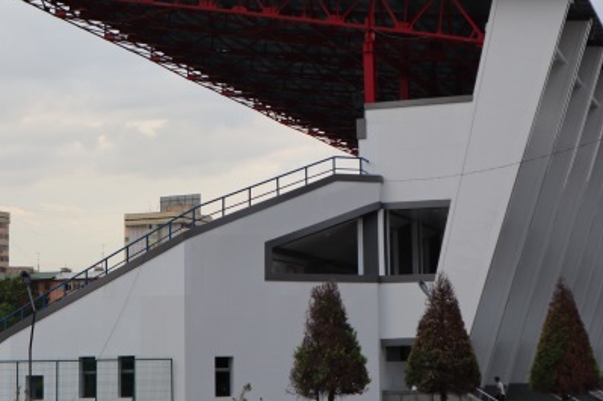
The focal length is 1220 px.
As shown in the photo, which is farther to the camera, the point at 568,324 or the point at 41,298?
the point at 41,298

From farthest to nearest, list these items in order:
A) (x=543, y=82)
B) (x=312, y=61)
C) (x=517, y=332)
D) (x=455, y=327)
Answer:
(x=312, y=61) > (x=517, y=332) > (x=543, y=82) > (x=455, y=327)

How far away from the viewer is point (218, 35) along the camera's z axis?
47643 millimetres

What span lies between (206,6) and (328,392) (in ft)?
55.6

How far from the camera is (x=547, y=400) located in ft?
146

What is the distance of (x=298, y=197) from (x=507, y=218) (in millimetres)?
6510

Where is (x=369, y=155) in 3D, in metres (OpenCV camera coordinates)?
(2.22, -1.48, 39.76)

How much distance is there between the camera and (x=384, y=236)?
39.4 m

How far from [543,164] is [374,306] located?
22.9 feet

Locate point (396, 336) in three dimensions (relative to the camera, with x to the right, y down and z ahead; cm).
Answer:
(301, 431, 3857)

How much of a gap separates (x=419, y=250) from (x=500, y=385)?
6.49m

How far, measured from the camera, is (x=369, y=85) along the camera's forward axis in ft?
132

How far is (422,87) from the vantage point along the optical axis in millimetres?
54062

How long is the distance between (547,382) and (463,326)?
103 inches

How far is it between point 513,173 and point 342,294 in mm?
6466

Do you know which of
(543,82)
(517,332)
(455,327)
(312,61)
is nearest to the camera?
(455,327)

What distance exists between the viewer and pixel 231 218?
37666 millimetres

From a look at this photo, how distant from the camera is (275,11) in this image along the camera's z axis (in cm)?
4134

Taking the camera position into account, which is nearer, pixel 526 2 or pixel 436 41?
pixel 526 2

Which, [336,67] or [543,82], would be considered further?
[336,67]

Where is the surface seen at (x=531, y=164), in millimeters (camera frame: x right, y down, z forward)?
(7165, -1131, 38197)

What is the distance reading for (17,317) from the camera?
4772 cm

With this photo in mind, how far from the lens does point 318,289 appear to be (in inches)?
1207
